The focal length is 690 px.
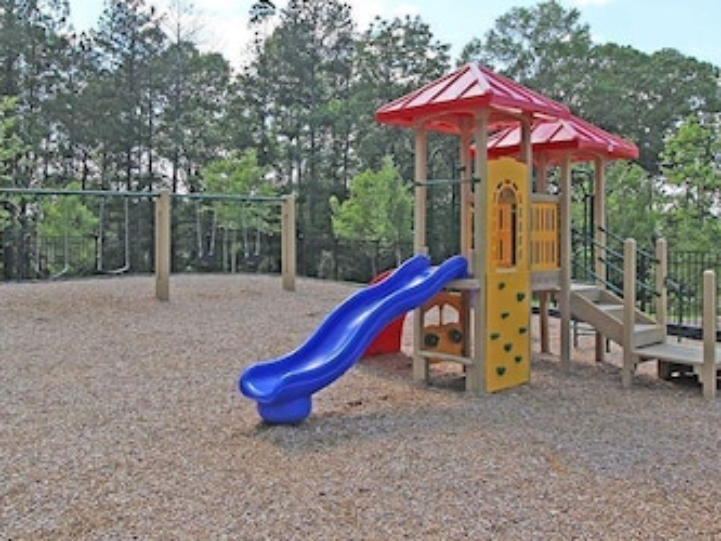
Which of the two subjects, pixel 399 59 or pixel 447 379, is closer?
pixel 447 379

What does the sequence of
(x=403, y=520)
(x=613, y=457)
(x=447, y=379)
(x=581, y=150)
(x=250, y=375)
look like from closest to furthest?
(x=403, y=520) < (x=613, y=457) < (x=250, y=375) < (x=447, y=379) < (x=581, y=150)

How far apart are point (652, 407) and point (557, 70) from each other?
25696mm

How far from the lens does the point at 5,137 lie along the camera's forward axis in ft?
70.7

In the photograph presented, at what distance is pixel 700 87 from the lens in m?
30.6

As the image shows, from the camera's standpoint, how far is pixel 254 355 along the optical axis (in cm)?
784

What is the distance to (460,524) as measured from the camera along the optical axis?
140 inches

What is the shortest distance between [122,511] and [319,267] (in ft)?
70.0

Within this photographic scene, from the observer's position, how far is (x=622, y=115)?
29599mm

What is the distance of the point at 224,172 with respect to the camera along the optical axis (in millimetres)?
23124

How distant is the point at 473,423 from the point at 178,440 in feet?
7.28

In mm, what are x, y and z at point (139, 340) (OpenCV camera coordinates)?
(-2680, 847, 8421)

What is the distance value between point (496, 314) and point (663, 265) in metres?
2.05

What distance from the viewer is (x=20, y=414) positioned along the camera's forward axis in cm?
552

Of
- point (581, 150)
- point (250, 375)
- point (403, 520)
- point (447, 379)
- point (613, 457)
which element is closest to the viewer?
point (403, 520)

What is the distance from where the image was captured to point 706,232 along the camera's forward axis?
18741 millimetres

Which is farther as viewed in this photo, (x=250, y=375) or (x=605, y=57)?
(x=605, y=57)

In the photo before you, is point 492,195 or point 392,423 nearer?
point 392,423

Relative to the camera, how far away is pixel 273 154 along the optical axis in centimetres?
3011

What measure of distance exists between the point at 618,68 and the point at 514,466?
2959 centimetres

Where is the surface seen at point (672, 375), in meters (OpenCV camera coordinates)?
(3.29, 1.10, 7.36)

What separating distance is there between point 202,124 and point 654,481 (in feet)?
88.2

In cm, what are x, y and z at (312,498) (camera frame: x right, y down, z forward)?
(-27, 127, 390)
